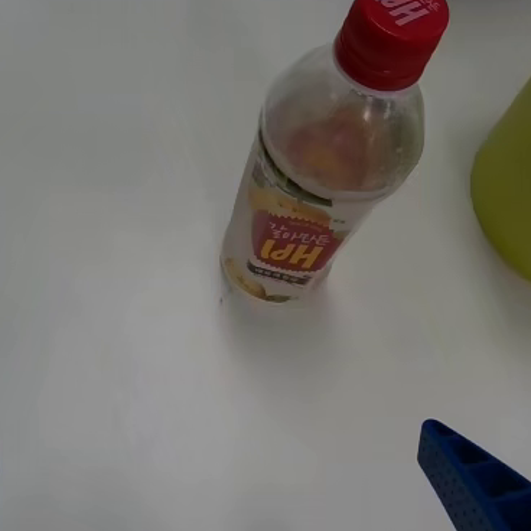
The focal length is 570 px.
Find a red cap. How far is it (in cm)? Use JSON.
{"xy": [391, 29], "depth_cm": 16.7}
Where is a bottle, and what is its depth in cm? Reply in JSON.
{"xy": [329, 139], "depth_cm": 20.7}
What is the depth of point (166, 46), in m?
0.426
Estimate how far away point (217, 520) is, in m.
0.311
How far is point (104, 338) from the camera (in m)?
0.339
